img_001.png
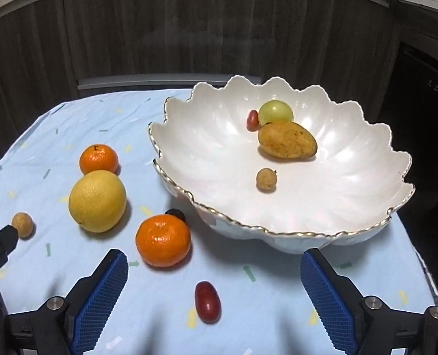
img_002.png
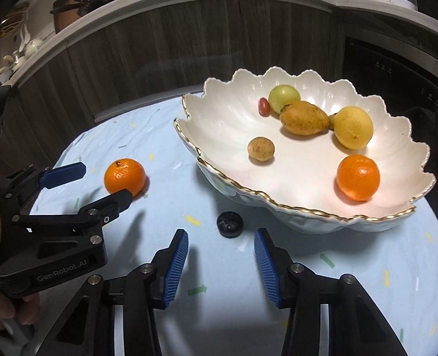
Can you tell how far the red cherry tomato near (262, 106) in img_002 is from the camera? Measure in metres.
0.255 metres from the camera.

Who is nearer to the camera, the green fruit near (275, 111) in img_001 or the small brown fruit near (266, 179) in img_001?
The small brown fruit.

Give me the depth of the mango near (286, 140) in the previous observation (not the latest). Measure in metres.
Around 0.285 metres.

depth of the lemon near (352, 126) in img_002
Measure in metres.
Approximately 0.162 metres.

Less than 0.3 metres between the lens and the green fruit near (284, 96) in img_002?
yes

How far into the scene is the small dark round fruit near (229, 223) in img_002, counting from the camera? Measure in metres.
About 0.141 metres from the camera.

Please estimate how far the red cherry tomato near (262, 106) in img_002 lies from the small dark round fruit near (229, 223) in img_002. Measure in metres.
Just about 0.192 metres.

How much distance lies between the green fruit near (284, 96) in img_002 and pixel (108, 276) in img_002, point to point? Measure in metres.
That's roughly 0.293 metres.

